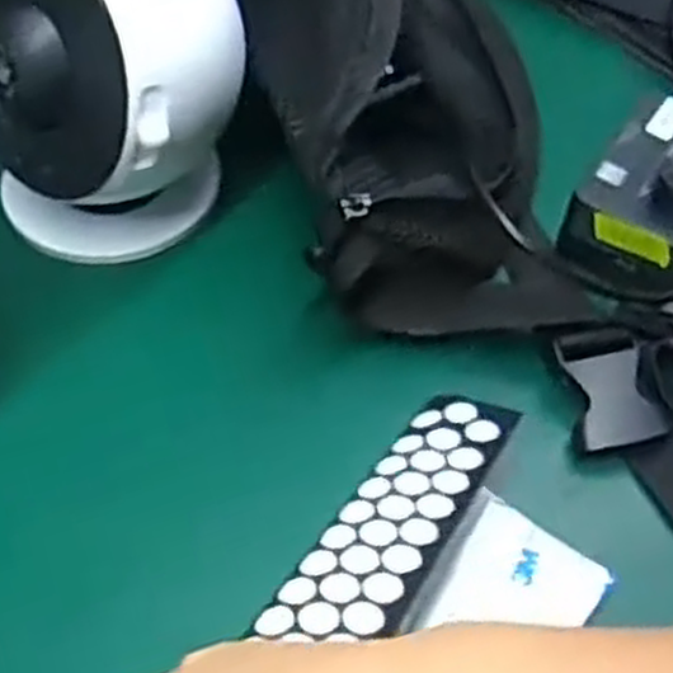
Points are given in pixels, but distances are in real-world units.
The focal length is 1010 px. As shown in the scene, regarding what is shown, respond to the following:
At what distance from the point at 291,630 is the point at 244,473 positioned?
0.406 ft

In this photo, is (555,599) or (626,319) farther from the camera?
(626,319)

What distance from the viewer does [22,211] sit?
0.399m

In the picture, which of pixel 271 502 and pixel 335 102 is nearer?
pixel 335 102

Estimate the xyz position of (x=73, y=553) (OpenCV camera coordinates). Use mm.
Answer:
(-89, 72, 359)

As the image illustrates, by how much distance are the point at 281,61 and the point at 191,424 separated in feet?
0.450

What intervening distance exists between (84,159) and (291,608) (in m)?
0.171

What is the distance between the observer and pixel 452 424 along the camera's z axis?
31.9 cm

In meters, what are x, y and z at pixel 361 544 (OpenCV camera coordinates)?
(0.007, 0.056, 0.282)

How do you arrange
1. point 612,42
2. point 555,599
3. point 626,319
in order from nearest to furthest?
point 555,599 < point 626,319 < point 612,42

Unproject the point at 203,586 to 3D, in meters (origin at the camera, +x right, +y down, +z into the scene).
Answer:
(-0.046, 0.086, 0.369)

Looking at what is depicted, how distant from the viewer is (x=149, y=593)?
1.194 ft

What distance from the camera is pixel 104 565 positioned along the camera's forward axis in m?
0.361

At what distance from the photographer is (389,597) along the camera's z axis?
26.7cm

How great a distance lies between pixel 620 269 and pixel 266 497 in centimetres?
15.6

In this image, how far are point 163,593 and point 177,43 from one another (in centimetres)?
18.8

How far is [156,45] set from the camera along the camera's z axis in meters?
0.323

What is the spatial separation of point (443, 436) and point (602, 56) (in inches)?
9.44

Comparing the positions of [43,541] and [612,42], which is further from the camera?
[612,42]

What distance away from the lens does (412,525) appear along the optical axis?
0.285 metres

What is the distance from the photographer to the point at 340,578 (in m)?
0.274

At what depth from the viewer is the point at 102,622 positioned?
0.356 meters

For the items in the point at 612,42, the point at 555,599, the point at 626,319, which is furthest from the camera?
the point at 612,42
